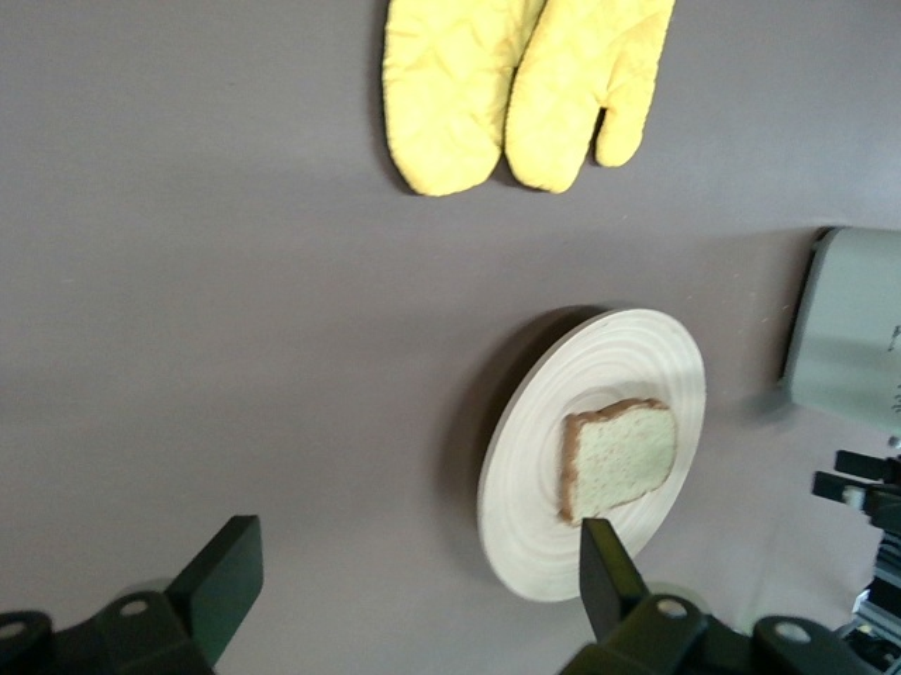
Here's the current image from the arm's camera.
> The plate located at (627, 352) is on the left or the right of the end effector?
Right.
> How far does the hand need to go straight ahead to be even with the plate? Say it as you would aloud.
Thirty-six centimetres.
